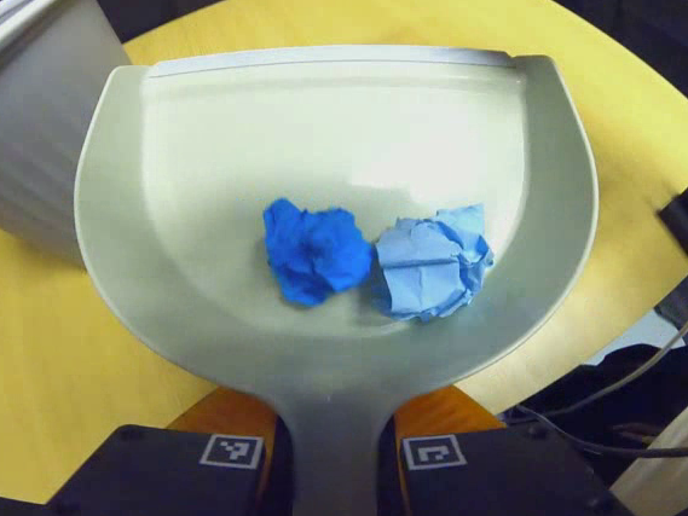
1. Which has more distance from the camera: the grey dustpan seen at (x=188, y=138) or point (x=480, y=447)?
Farther: the grey dustpan seen at (x=188, y=138)
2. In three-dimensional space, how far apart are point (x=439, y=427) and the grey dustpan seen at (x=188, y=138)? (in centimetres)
They're about 14.2 cm apart.
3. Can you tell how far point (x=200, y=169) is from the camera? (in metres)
Close to 0.137 m.
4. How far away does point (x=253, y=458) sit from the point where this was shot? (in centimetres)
Depth: 7.2 cm.
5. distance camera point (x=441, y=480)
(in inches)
Roughly 2.6 in from the viewpoint.
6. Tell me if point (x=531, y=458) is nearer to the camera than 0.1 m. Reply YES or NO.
YES
